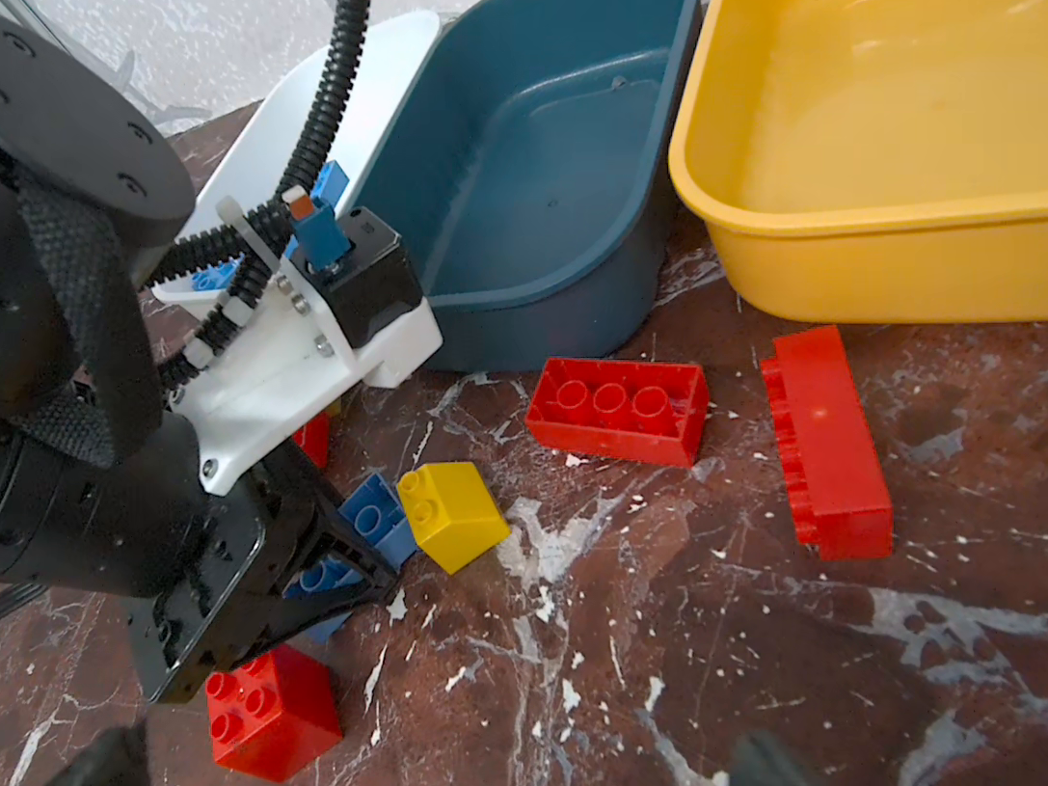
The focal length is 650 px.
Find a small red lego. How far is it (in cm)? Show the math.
Position in the image: (275, 730)
Edges: (210, 728), (334, 703)
Apparent size = √((334 − 210)² + (728 − 703)²) = 126 px
Actual size ≈ 4.6 cm
Distance = focal length × actual size / apparent size = 650 × 4.6 / 126 = 23.7 cm
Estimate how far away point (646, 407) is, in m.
0.252
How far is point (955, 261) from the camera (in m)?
0.196
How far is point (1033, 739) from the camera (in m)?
0.164
